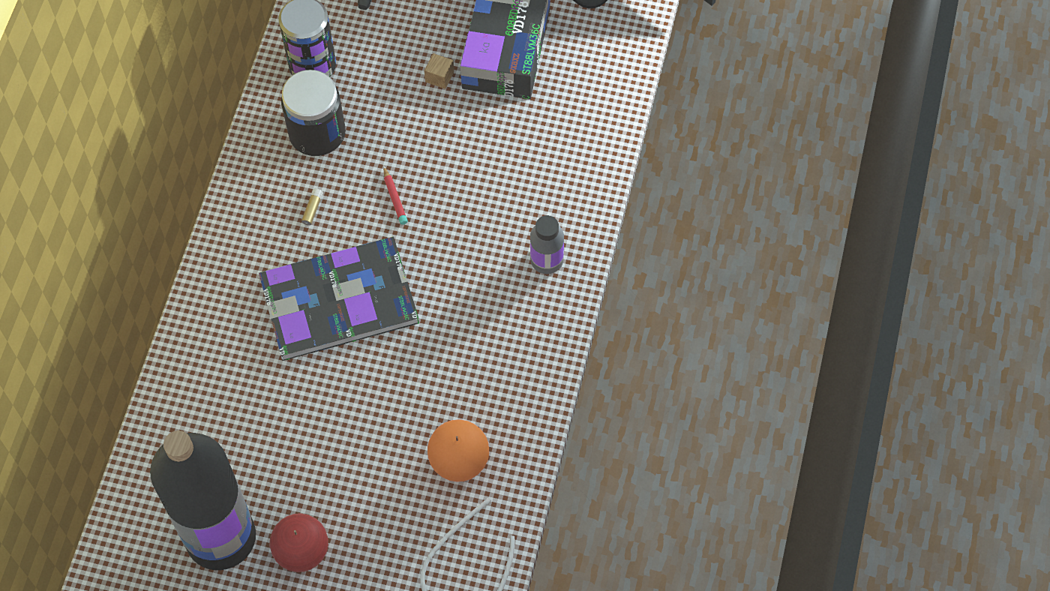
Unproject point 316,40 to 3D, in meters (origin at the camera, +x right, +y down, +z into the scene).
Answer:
(-0.278, -0.340, 2.577)

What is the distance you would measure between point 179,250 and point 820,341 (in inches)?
44.06

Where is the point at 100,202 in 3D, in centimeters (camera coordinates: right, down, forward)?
(-57.2, -12.6, 259.9)

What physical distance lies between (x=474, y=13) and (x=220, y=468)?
80.5cm

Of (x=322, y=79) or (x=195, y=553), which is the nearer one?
(x=195, y=553)

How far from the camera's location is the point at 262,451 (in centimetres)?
243.2

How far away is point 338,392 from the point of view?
2466 millimetres

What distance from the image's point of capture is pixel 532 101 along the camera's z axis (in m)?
2.654

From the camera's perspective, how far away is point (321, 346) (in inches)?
97.89

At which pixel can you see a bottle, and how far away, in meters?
[547,245], 2.473 meters

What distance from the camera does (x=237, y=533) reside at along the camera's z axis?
2.294m

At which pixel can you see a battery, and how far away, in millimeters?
(312, 207), 2569 millimeters

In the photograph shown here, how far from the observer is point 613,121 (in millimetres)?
2639

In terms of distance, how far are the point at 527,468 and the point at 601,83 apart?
575mm

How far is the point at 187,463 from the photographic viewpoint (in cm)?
211.9

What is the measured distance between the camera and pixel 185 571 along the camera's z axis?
7.756 feet

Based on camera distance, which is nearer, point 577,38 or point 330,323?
point 330,323

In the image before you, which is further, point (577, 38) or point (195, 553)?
point (577, 38)

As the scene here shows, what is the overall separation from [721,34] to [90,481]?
150.3 centimetres
